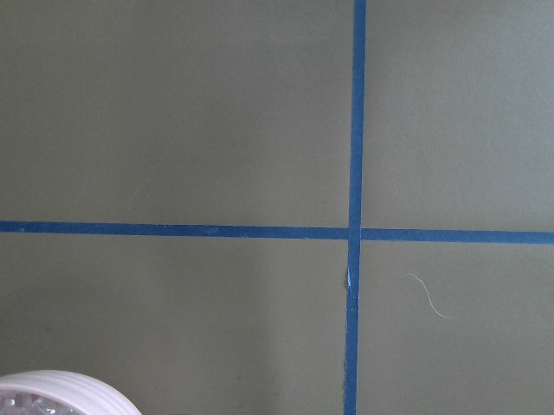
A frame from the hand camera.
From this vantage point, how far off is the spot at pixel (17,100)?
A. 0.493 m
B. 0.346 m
B
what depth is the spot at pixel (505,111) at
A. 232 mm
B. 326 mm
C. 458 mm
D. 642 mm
B
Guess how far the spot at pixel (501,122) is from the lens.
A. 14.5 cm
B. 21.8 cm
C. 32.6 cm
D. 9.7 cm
C
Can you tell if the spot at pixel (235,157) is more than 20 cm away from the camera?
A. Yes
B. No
A
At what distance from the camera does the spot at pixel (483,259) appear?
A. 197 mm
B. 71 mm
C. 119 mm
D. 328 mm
D
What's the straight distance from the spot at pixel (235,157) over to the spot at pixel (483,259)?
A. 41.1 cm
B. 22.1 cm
B
